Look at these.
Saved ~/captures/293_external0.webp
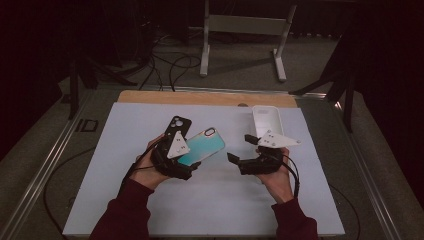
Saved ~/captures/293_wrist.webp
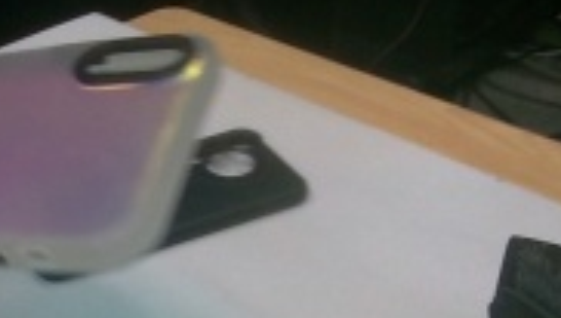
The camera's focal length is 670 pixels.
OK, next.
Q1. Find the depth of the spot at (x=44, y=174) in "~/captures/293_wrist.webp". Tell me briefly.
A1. Approximately 14.2cm.

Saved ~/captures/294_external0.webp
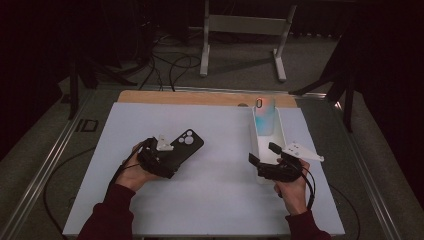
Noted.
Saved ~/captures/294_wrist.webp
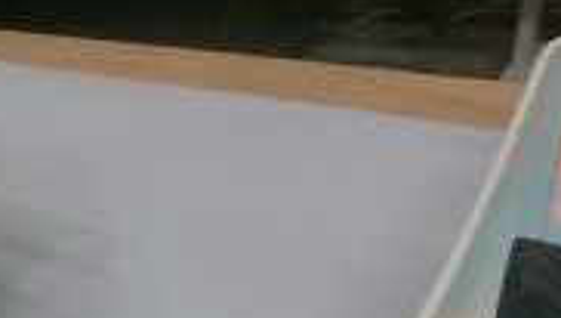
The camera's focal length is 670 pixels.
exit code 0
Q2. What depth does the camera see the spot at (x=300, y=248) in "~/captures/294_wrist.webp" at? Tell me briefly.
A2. Maybe 33.0cm.

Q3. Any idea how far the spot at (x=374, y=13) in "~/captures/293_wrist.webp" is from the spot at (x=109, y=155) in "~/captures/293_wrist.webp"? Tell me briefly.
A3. They're about 151.1cm apart.

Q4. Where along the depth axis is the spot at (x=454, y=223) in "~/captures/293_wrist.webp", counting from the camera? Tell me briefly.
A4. I'd estimate 39.1cm.

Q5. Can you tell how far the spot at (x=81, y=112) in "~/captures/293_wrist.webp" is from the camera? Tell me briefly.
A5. 15.6cm or so.

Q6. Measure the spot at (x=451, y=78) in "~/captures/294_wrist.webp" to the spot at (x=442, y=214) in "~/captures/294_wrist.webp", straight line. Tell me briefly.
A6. Around 18.6cm, point to point.

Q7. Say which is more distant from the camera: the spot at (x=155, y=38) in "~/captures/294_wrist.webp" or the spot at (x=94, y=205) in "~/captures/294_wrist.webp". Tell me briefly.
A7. The spot at (x=155, y=38) in "~/captures/294_wrist.webp" is the more distant one.

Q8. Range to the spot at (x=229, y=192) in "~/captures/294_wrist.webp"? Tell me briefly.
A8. That's 37.1cm.

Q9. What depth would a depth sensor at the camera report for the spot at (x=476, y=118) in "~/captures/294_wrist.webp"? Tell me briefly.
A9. The depth is 46.1cm.

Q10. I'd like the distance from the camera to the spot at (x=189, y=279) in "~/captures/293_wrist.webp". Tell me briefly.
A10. Somewhere near 34.1cm.

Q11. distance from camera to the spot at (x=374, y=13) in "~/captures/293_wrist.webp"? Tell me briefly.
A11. Its depth is about 160.1cm.

